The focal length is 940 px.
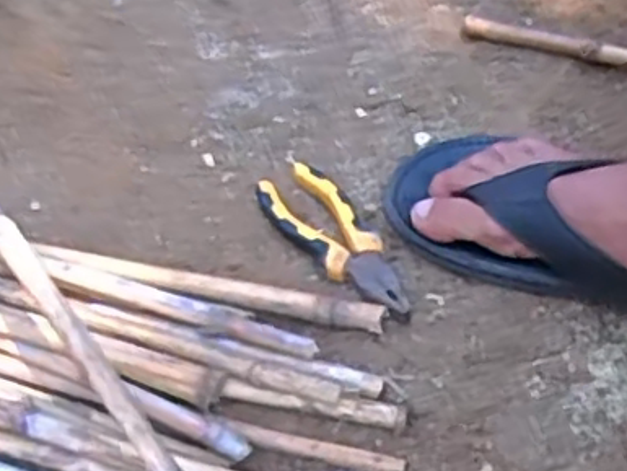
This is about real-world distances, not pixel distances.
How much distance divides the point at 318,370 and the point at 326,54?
29.6 centimetres

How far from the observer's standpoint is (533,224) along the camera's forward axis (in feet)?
1.836

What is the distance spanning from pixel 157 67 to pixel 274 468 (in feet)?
1.146

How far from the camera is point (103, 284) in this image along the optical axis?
0.605m

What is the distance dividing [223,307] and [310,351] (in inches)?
2.63

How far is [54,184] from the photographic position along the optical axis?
70.9cm

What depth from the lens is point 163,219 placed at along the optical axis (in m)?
0.686

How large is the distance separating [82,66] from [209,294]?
25.6 centimetres

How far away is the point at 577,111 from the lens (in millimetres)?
680

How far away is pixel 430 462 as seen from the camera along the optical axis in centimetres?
53.8

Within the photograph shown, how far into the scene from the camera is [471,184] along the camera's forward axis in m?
0.601

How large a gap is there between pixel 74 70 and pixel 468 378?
1.327 feet

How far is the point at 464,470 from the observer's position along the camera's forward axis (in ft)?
1.755

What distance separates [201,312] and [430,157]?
0.187 metres

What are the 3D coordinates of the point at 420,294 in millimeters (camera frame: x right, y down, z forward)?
(70, 38, 611)

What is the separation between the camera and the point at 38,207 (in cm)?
69.9

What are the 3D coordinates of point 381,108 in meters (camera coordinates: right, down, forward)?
(0.054, -0.099, 0.723)

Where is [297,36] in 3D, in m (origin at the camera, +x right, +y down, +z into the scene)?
(-0.013, -0.163, 0.760)
